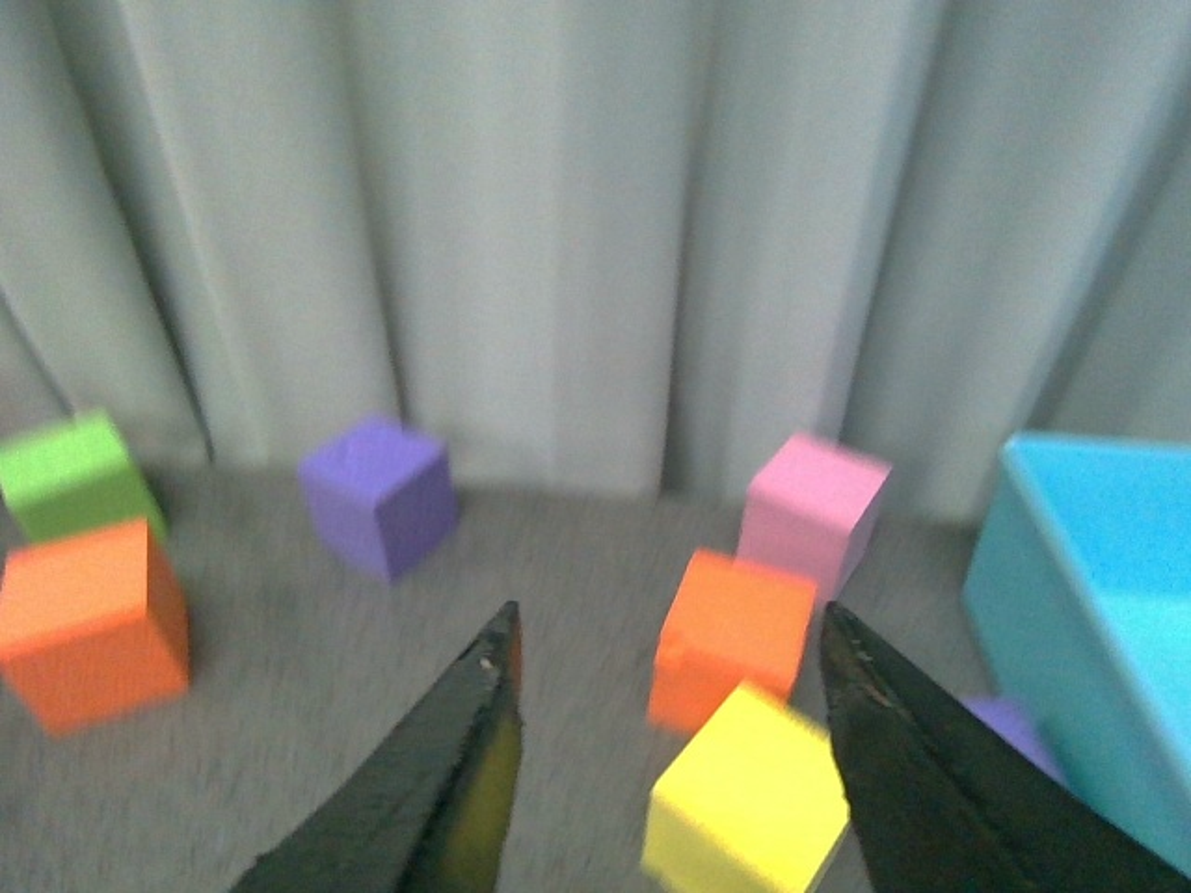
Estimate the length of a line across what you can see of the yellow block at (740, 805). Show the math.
Real span ≈ 5.8 cm
Endpoints: (671, 766), (829, 856)
Span in the image = √((829 − 671)² + (856 − 766)²) = 182 px
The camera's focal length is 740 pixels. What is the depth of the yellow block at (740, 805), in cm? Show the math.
Distance from the camera = focal length × real span / span in the image = 740 × 5.8 / 182 = 23.6 cm
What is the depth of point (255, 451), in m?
0.49
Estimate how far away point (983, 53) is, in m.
0.34
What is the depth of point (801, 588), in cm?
33.1
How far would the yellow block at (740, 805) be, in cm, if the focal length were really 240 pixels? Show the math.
Distance from the camera = focal length × real span / span in the image = 240 × 5.8 / 182 = 7.6 cm
